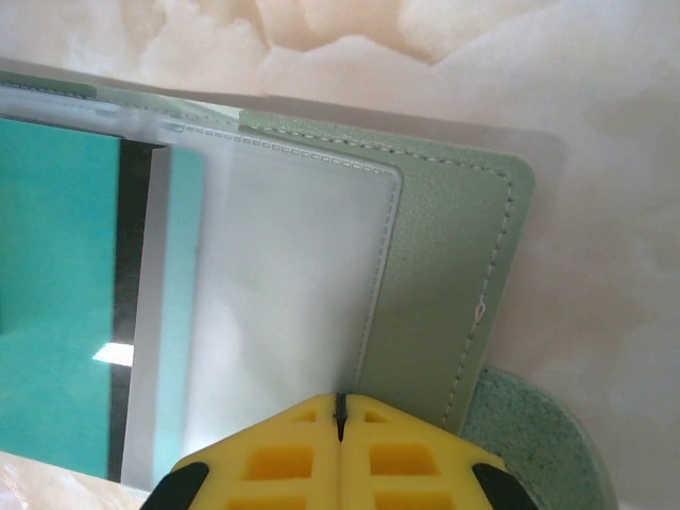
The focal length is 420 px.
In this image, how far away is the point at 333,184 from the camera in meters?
0.082

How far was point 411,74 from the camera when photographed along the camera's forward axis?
79mm

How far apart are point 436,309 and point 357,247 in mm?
20

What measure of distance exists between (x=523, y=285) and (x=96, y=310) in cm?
9.5

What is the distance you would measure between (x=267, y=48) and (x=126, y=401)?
8.9cm

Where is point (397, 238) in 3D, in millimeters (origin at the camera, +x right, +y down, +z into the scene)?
(11, -4, 81)

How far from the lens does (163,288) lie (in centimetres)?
9.5

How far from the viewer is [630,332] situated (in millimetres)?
76

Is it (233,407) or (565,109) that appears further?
(233,407)

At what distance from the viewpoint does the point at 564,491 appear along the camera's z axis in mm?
83

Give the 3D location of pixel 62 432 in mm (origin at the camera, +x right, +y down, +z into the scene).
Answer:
(-72, 45, 108)

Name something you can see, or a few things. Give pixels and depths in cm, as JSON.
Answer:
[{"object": "frosted pocket", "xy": [287, 308], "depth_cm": 9.0}, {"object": "teal card", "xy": [58, 299], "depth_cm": 9.9}]

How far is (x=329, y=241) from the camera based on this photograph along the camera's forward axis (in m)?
0.085

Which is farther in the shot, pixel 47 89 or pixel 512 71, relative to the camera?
pixel 47 89

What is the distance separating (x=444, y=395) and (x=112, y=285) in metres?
0.078

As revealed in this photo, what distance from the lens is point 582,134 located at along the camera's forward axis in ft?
0.237

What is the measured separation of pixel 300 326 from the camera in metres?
0.090

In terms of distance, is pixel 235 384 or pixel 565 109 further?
pixel 235 384
